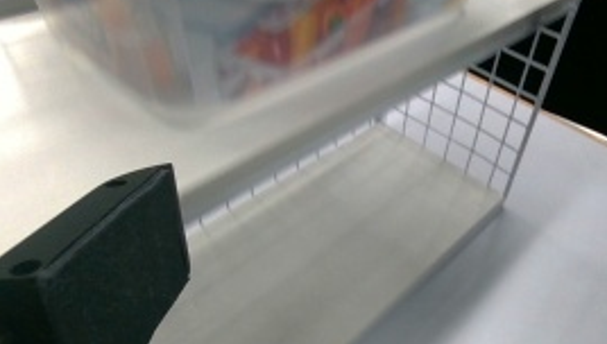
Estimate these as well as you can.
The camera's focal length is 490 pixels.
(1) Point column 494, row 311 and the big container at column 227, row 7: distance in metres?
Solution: 0.295 m
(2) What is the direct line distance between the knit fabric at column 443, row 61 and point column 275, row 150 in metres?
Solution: knit fabric not visible
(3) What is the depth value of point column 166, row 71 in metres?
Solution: 0.171 m
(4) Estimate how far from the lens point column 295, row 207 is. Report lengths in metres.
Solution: 0.414 m
